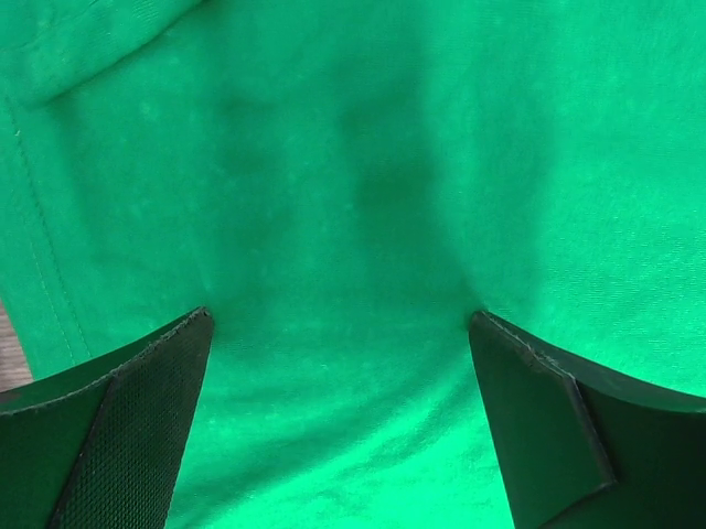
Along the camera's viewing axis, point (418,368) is 6.2 inches out.
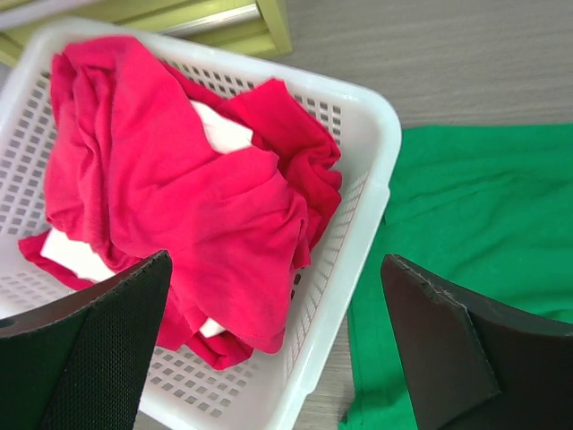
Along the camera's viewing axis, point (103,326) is 3.6 inches out.
